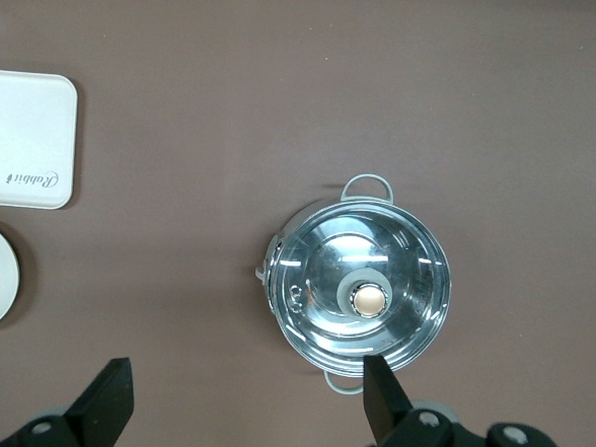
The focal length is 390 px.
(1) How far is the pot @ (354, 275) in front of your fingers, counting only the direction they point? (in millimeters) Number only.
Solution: 329
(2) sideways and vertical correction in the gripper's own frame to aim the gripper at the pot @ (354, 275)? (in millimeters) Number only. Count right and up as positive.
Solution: 115, -48
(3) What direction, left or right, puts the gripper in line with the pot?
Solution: right
